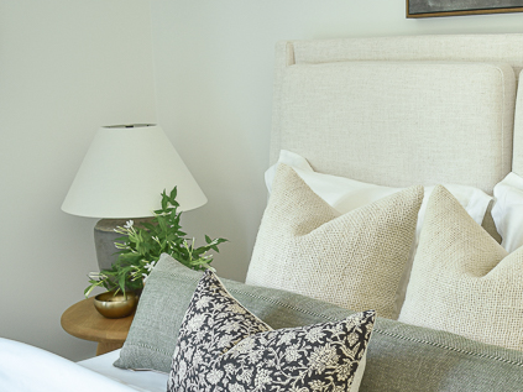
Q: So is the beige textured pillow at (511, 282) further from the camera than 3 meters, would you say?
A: nope
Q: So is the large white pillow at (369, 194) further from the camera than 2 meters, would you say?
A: yep
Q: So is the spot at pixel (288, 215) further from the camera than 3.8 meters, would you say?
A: nope
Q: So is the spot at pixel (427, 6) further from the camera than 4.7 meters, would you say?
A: nope
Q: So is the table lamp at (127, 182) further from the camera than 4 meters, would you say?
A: nope
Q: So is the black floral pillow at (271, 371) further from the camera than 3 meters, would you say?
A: nope
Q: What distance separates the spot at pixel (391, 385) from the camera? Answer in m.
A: The depth of the spot at pixel (391, 385) is 1.91 meters.
